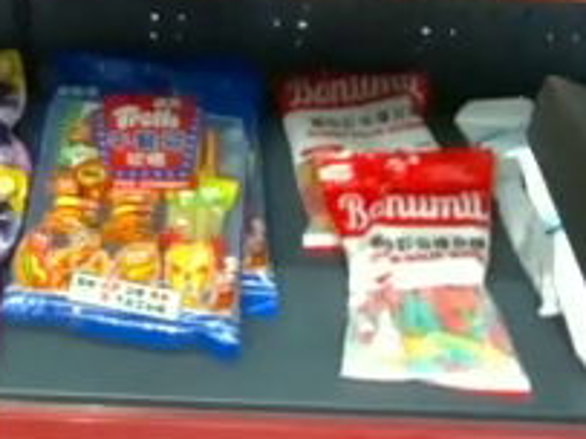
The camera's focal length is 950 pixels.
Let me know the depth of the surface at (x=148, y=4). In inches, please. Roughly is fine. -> 25 inches.
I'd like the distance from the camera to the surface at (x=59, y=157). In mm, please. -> 598 millimeters.
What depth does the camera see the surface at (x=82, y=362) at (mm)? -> 553 millimeters.
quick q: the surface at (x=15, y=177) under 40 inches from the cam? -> Yes.
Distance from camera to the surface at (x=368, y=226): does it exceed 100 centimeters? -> No.
